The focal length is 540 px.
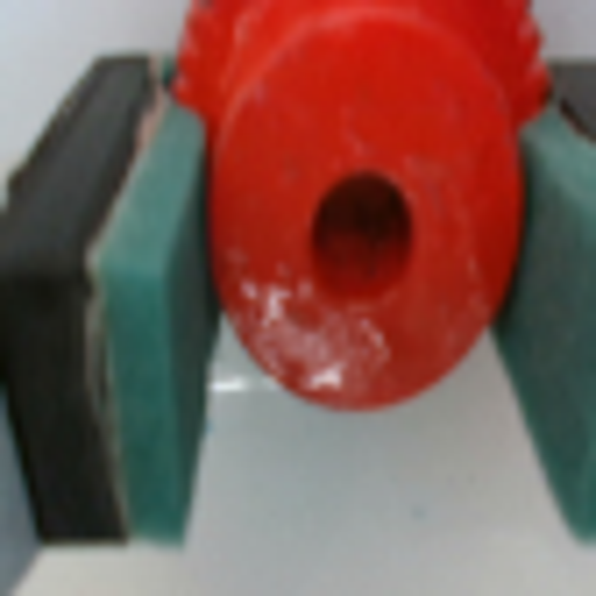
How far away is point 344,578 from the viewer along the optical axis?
1.245 feet

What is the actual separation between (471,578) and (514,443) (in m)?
0.13

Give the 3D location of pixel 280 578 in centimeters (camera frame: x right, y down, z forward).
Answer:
(-1.6, 21.1, 37.8)

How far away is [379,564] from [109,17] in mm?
401

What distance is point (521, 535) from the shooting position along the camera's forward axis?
38.1cm

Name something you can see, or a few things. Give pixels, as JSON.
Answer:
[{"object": "red gear", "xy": [358, 216]}]

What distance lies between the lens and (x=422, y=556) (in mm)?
377

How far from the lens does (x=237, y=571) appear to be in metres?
0.38

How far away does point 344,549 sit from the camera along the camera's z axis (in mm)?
371

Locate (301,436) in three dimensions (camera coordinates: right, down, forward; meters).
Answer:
(0.000, 0.089, 0.342)

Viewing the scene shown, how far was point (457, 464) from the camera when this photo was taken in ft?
1.16

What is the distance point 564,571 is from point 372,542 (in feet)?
0.57

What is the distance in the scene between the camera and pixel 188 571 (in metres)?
0.38

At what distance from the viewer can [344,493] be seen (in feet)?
1.16

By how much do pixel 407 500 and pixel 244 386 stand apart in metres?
0.14
